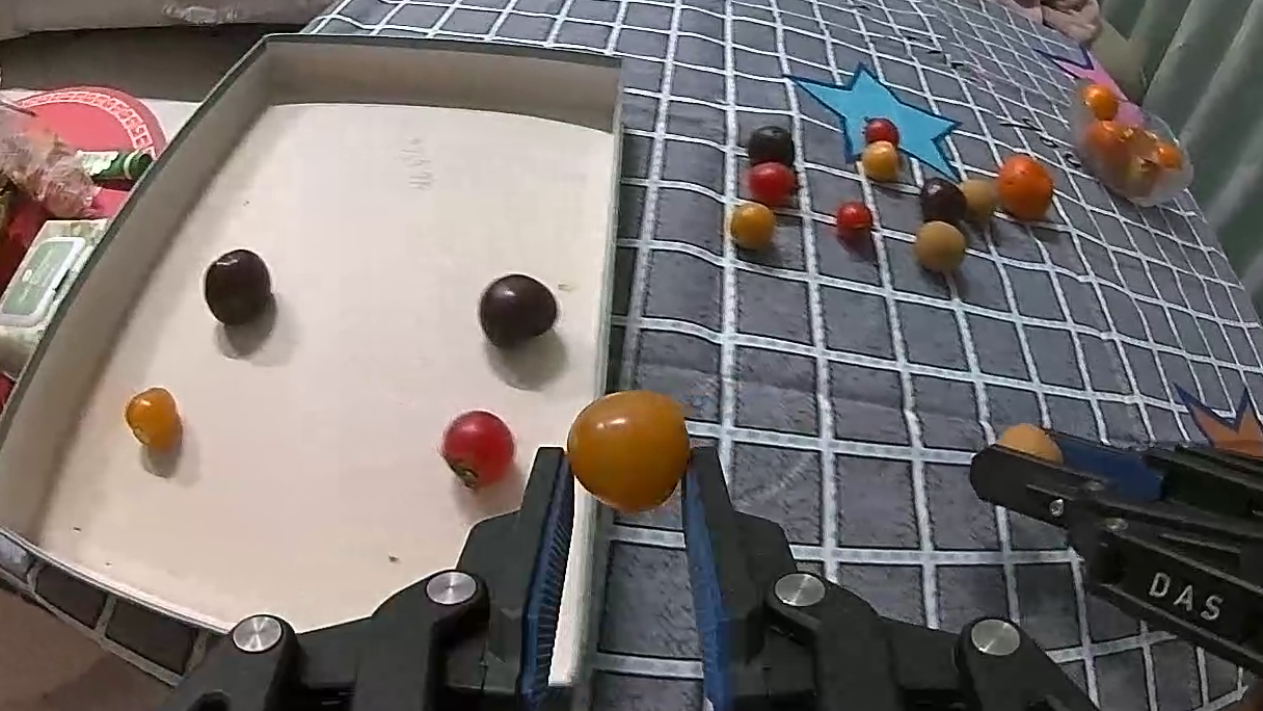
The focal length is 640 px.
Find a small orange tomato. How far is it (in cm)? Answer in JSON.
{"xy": [152, 416], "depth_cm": 17.3}
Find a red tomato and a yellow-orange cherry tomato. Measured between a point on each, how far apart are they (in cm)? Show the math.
Red tomato: at (479, 447), depth ≈ 18.6 cm
Yellow-orange cherry tomato: at (627, 463), depth ≈ 11.1 cm
Gap in the image plane ≈ 4.7 cm
Depth gap = 18.6 − 11.1 = 7.5 cm
Straight-line distance = √(gap in the image plane² + depth gap²) = √(4.7² + 7.5²) = 8.9 cm
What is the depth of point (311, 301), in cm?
23.2
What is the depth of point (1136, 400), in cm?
26.1
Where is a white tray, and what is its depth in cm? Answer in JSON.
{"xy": [414, 50], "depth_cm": 31.5}
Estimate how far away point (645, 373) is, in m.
0.238
